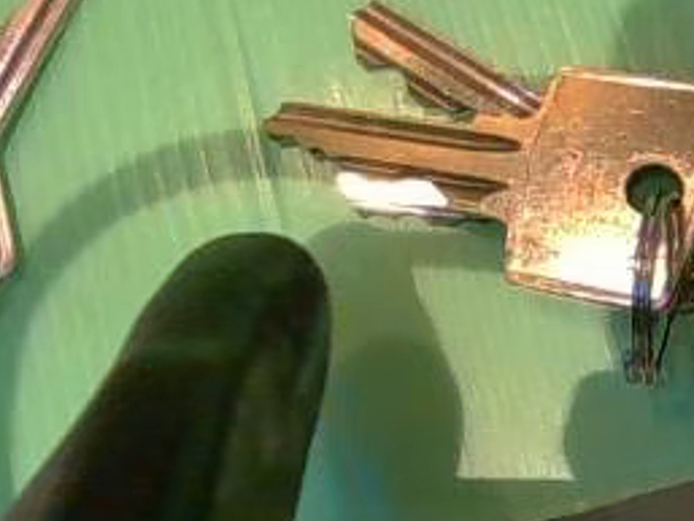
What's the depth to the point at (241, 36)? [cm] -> 13.9
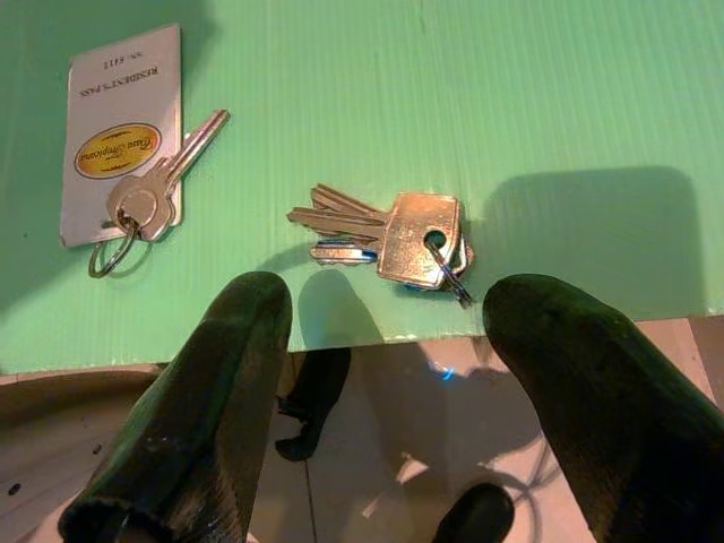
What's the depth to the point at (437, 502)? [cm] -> 57.1
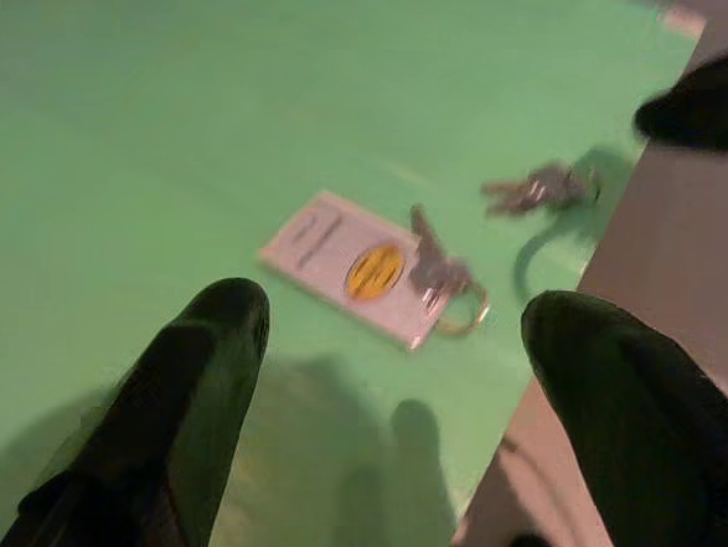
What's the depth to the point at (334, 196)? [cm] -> 24.4
